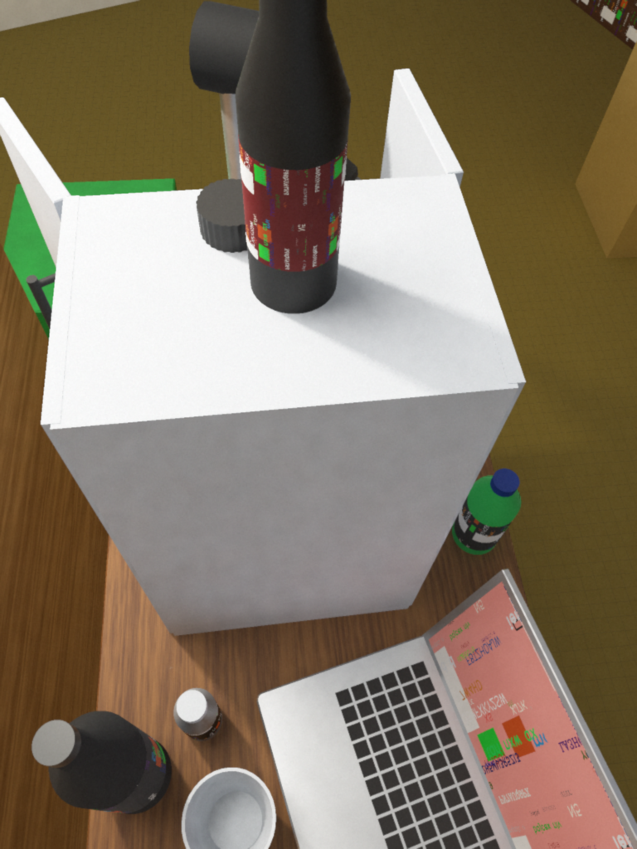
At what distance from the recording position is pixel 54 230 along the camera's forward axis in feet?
1.914

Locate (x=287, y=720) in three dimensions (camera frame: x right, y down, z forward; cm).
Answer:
(-3.5, 33.5, 76.6)

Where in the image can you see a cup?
(229, 812)

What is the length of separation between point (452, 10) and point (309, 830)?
3.467m

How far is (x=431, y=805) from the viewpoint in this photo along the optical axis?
72.6 cm

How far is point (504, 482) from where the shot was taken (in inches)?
30.22

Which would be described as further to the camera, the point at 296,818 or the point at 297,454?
the point at 296,818

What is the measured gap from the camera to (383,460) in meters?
0.492

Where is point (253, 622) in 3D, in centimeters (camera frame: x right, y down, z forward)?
(-7.8, 23.7, 81.4)

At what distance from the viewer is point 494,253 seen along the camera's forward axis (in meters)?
2.358

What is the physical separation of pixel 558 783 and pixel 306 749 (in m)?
0.267

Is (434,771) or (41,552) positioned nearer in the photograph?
(434,771)

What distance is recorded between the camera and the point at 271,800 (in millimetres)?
656

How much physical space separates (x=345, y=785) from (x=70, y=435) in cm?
53.2

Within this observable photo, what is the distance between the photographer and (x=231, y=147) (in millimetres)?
691

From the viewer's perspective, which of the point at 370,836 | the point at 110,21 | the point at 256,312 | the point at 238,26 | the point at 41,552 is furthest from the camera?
the point at 110,21

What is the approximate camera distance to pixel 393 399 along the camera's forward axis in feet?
1.385

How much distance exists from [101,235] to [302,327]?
16.6 centimetres
